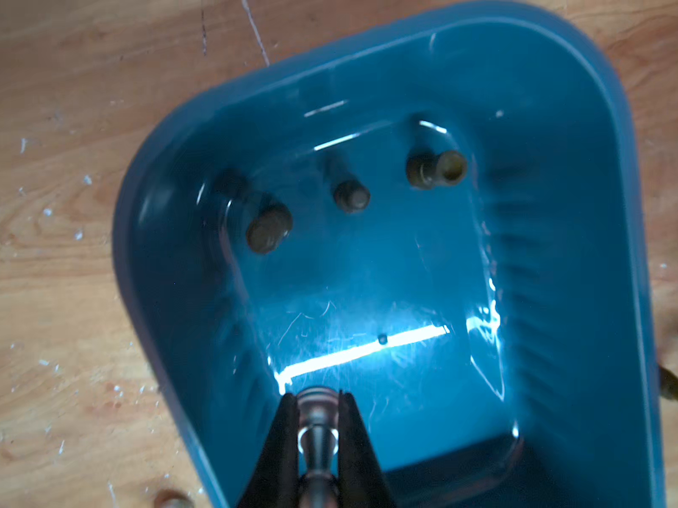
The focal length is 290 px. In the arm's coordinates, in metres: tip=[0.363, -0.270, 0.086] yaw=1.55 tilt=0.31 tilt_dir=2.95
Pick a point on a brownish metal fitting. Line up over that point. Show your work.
Brownish metal fitting: at (432, 172)
Going straight down, the gripper lands at: (314, 406)
Gap right in the image ≈ 0.054 m
Gap up in the image ≈ 0.075 m
Image right, in the arm's axes = (cos(yaw), sin(yaw)) = (cos(1.55), sin(1.55)) = (0.021, 1.000)
Image up, in the arm's axes = (-sin(yaw), cos(yaw)) = (-1.000, 0.021)
Move = gap right * image right + gap up * image up = 0.054 * (0.021, 1.000) + 0.075 * (-1.000, 0.021) = (-0.074, 0.056) m
Goal = tip + move = (0.363, -0.270) + (-0.074, 0.056) = (0.289, -0.214) m
Distance to move = sqrt((-0.074)^2 + 0.056^2) = 0.093 m
Lined up before moving (within 0.02 m)? 0.093 >= 0.02, so no
